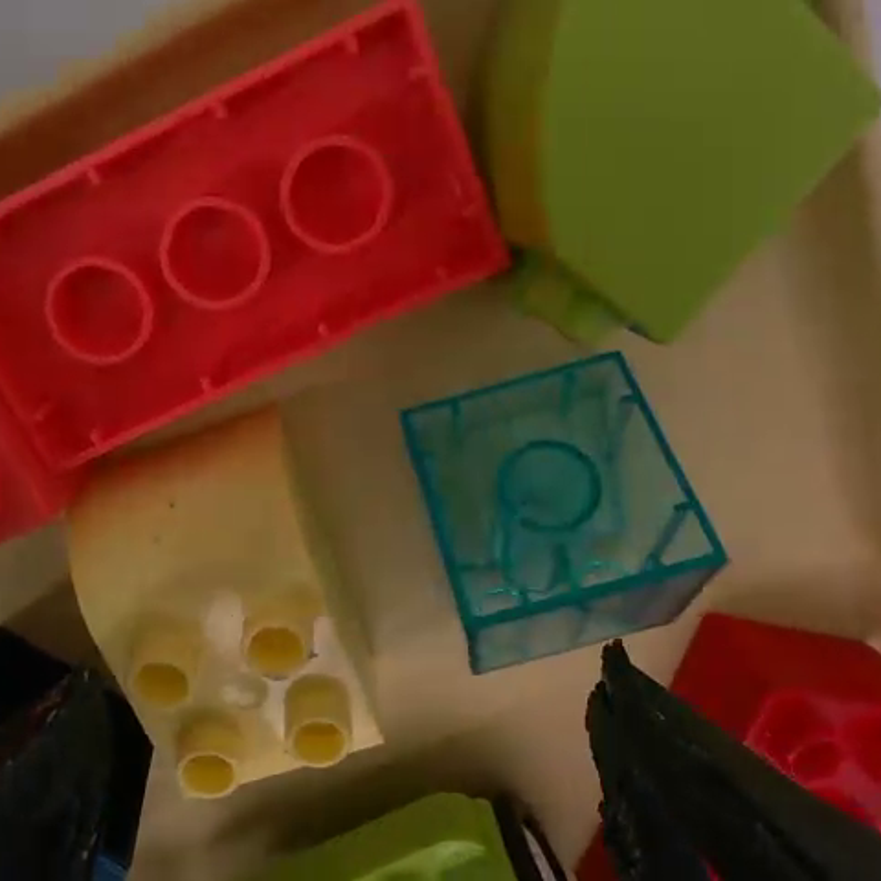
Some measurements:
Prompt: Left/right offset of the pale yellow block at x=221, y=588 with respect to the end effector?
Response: left: 1.6 centimetres

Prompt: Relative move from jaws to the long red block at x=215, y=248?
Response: left: 1.6 centimetres / up: 5.6 centimetres / forward: 2.1 centimetres

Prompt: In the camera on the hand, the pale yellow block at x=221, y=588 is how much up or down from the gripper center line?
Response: up: 1.2 centimetres

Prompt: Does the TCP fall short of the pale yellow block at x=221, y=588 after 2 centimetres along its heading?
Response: no

